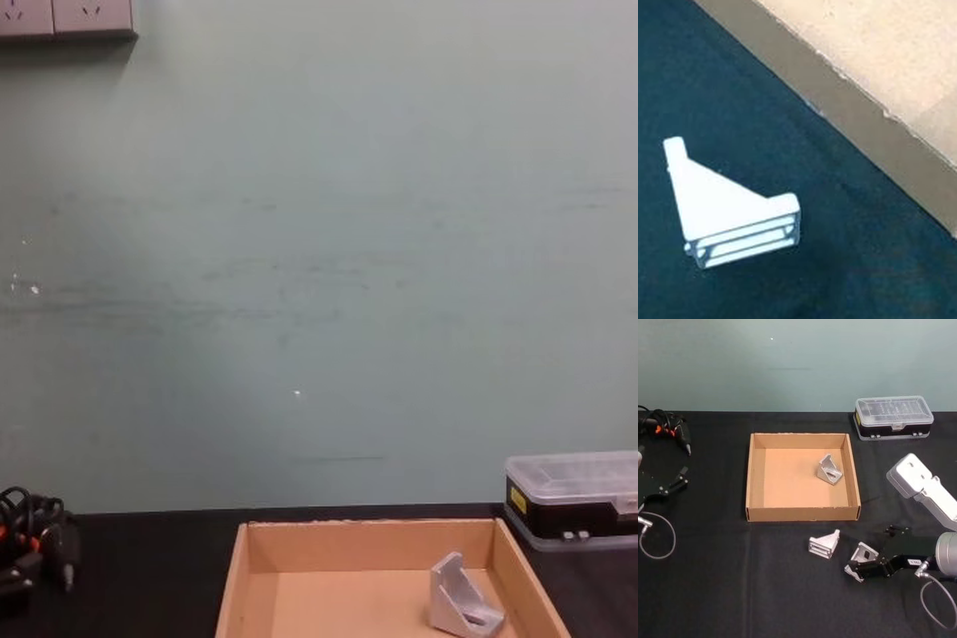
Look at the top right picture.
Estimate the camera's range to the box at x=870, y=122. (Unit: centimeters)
22
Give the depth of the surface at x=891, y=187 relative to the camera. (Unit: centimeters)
24
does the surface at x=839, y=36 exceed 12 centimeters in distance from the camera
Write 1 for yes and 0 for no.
1
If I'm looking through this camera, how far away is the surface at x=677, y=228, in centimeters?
23
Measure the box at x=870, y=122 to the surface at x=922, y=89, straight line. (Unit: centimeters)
5
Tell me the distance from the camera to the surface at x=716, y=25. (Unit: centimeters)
28
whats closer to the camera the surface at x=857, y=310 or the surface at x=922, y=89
surface at x=857, y=310
